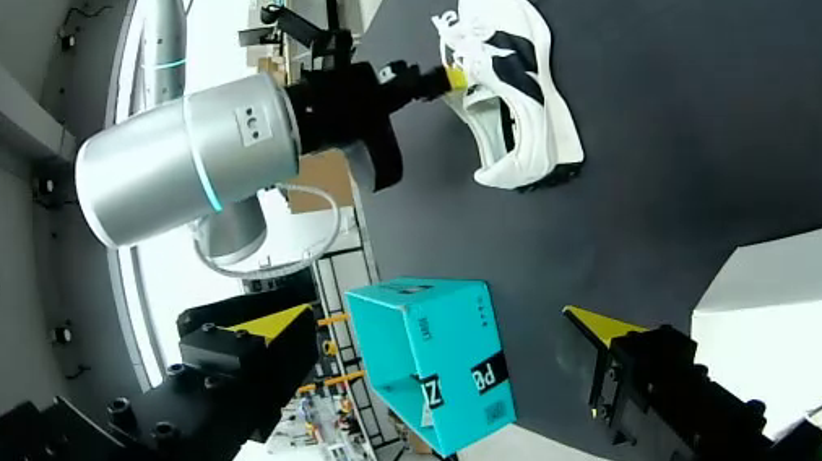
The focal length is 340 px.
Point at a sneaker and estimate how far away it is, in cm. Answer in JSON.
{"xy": [515, 114], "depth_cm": 34.3}
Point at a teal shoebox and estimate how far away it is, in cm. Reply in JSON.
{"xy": [426, 330], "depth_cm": 48.2}
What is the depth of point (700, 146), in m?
0.241
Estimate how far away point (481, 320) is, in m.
0.531
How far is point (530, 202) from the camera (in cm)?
44.9
